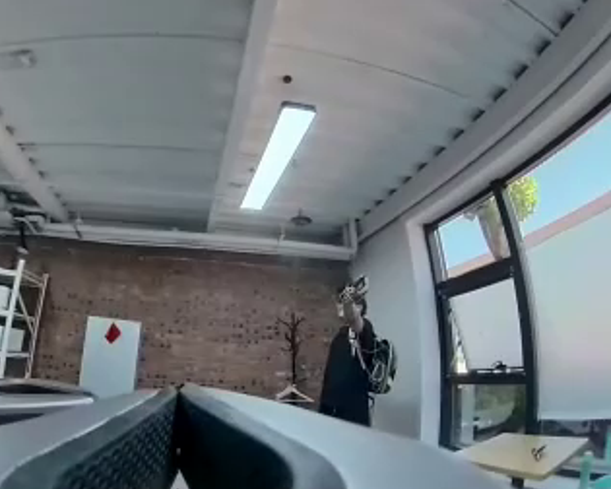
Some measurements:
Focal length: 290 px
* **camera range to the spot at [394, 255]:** 132.6 in
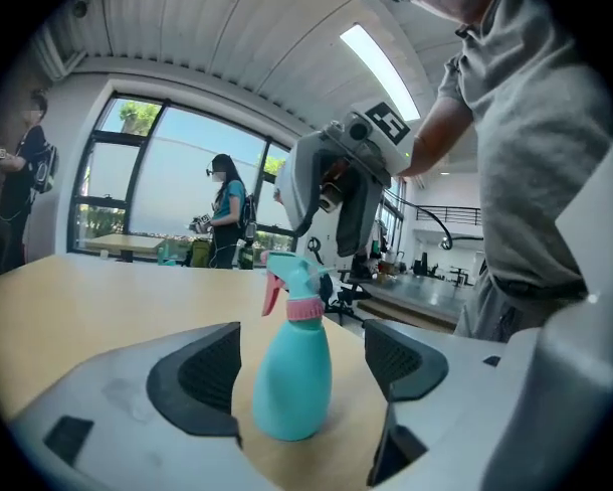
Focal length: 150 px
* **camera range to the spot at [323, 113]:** 75.1 in
